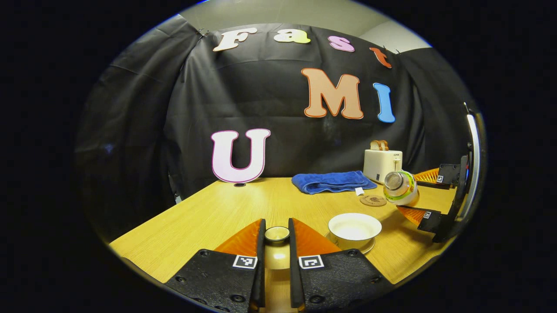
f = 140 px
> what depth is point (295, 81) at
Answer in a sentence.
Seen from the camera, point (295, 81) lies at a depth of 60.5 cm.
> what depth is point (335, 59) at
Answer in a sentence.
Seen from the camera, point (335, 59) lies at a depth of 57.3 cm.
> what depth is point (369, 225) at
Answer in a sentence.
Seen from the camera, point (369, 225) lies at a depth of 15.5 cm.
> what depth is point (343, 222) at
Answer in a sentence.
Seen from the camera, point (343, 222) lies at a depth of 18.1 cm.
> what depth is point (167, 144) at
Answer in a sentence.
Seen from the camera, point (167, 144) lies at a depth of 49.3 cm.
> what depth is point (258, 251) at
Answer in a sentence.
Seen from the camera, point (258, 251) lies at a depth of 8.7 cm.
